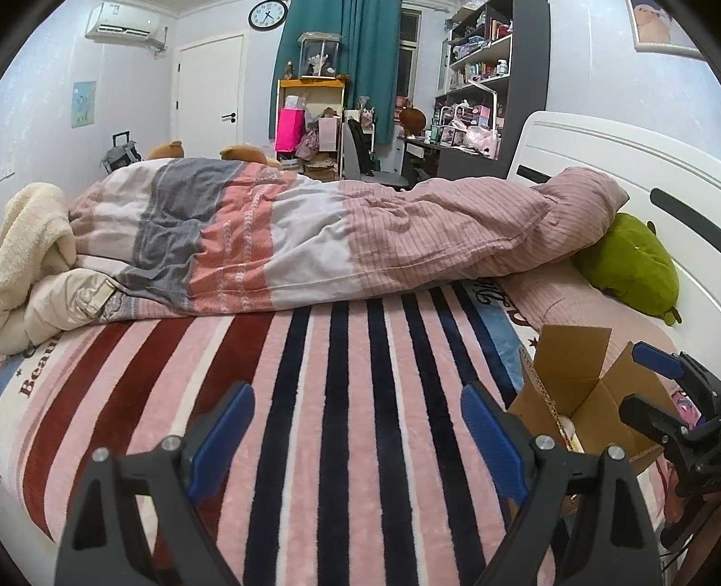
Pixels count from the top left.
Find the distance between point <464, 140> and the camera. Report lengths in centimetres. Return JSON.
=> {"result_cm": 139.2}
How far away does point <414, 167> sit from the point where this was shot, in centimetres? Return JSON.
=> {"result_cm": 216.2}
Point <408, 296> and point <262, 387>: distance, in centimetres? Return JSON.
=> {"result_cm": 35.5}
Note to self: check how much farther point <560, 107> is from the camera than point <262, 387>. Report lengths in centimetres. Return JSON.
=> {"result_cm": 59.0}
